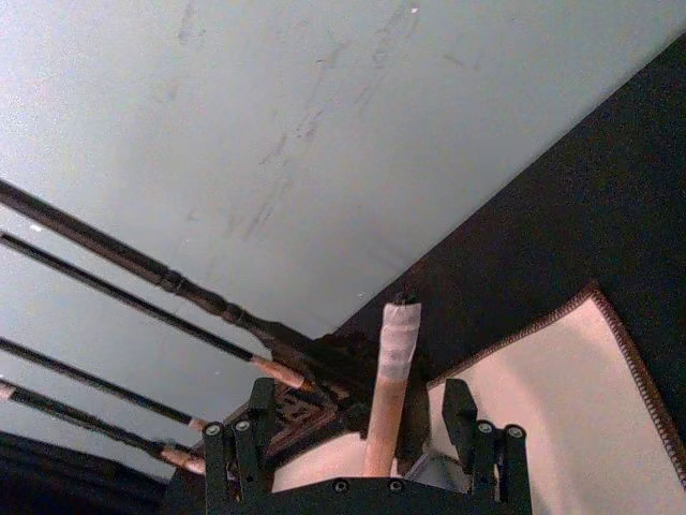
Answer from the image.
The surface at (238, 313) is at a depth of 25.8 cm.
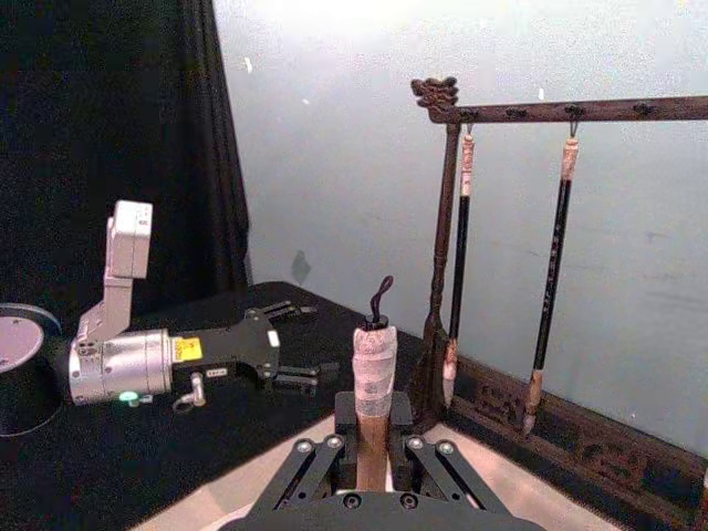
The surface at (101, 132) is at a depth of 83.6 cm.
